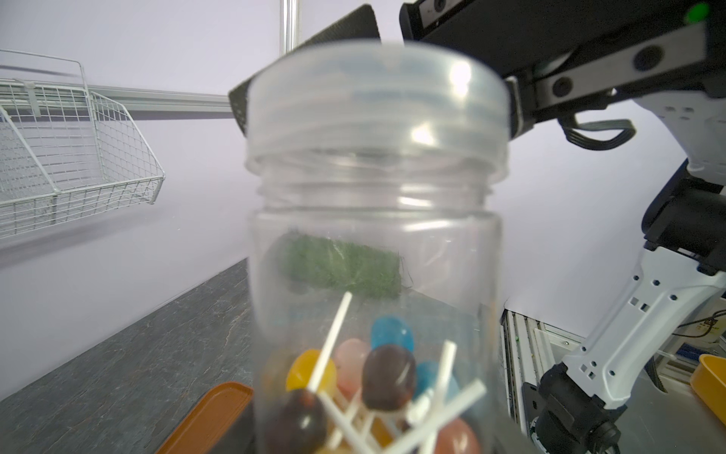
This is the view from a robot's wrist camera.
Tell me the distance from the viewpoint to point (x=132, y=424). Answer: approx. 0.359 meters
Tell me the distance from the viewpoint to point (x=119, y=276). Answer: approx. 0.484 meters
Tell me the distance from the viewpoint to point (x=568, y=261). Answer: approx. 0.612 meters
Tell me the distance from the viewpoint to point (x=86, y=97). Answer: approx. 0.366 meters
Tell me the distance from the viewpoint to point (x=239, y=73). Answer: approx. 0.604 meters
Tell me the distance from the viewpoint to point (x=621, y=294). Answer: approx. 0.302 meters
